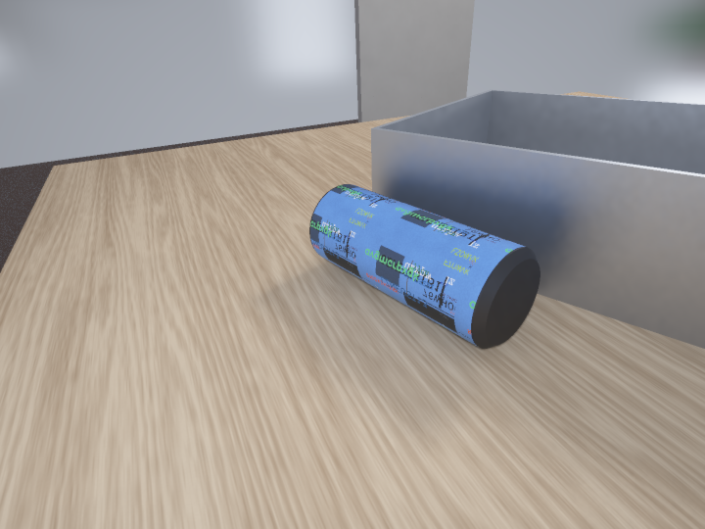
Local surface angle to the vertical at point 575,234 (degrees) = 0
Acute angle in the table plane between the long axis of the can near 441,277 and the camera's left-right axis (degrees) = 50
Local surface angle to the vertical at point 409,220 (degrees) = 75
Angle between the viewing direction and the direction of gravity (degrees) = 60
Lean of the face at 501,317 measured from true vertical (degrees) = 0
